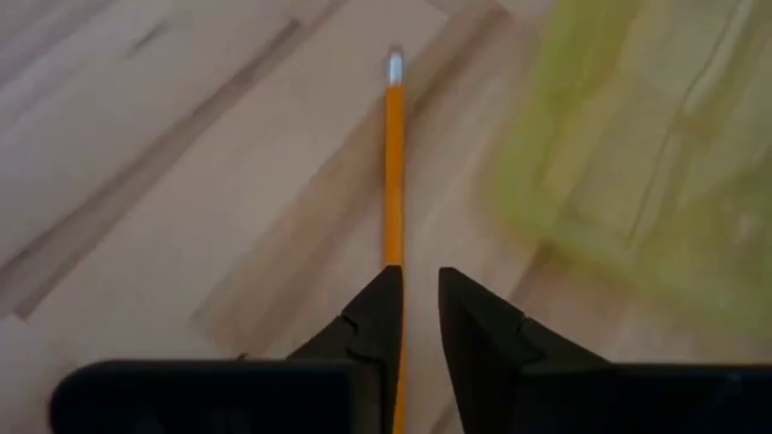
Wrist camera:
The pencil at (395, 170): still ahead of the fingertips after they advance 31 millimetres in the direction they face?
Yes
